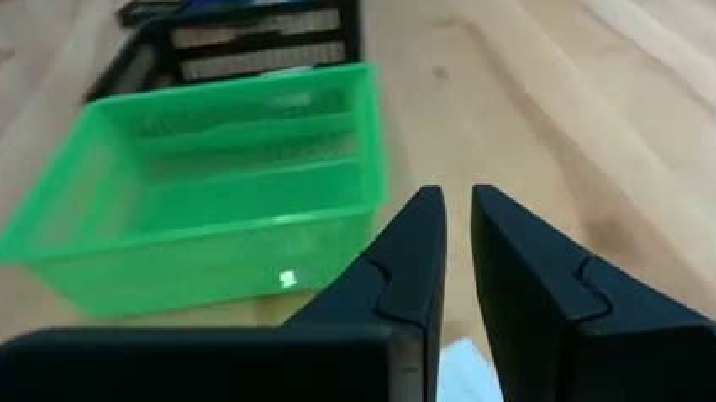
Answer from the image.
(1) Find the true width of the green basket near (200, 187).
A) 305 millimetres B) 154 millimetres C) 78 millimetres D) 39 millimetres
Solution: B)
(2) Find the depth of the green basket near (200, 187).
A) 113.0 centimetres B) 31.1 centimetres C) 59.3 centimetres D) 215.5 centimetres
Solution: B)
